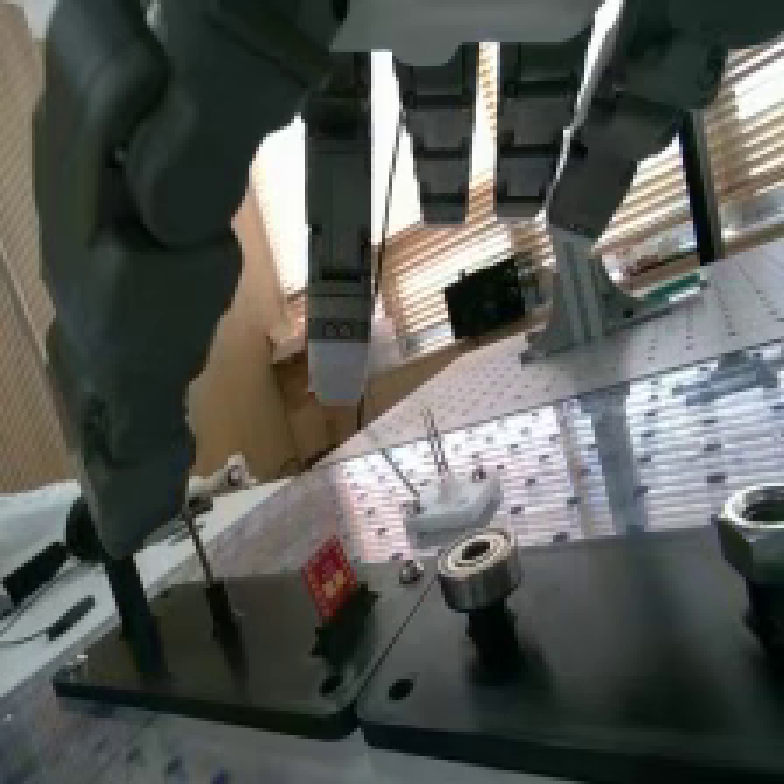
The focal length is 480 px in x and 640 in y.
In a left-right flipped copy of this picture, which side would the black post near (694, 155) be on relative to the shiny metal bearing near (481, 568), right or left?
Left.
To make the black post near (694, 155)'s bounding box enclose the shiny metal bearing near (481, 568) as well, do you extend it on the right or left side?
Left.
